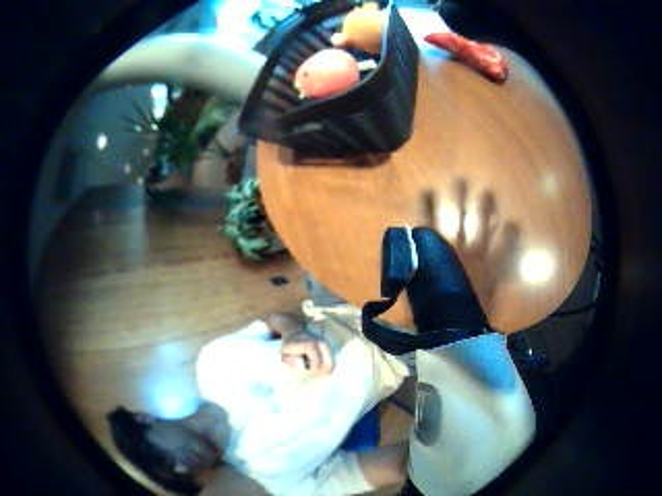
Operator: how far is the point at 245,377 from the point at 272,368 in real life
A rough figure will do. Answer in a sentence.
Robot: The distance from the point at 272,368 to the point at 245,377 is 7 cm.
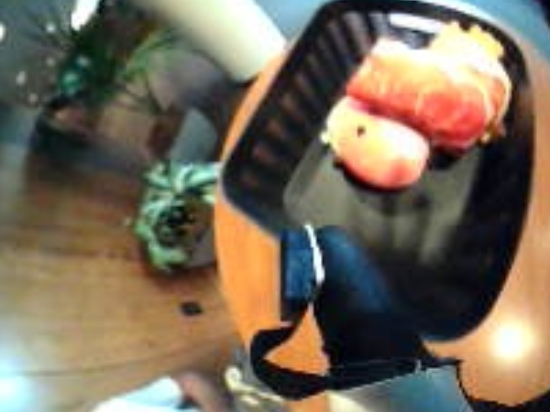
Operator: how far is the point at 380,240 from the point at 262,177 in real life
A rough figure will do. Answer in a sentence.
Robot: The distance from the point at 262,177 to the point at 380,240 is 19 cm.
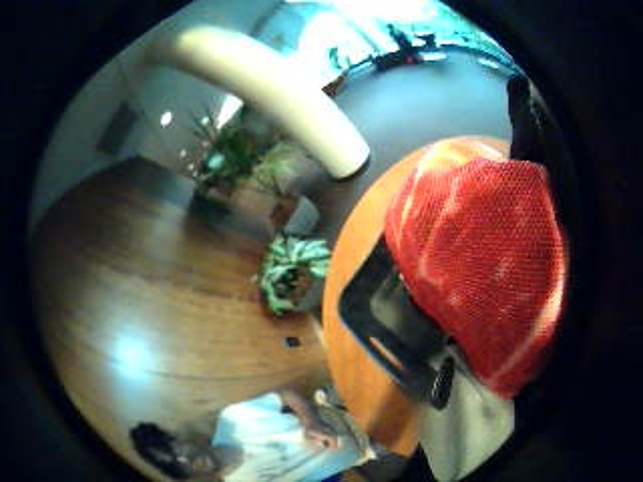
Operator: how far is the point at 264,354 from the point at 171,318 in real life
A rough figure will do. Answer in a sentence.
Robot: The distance from the point at 171,318 to the point at 264,354 is 59 cm.
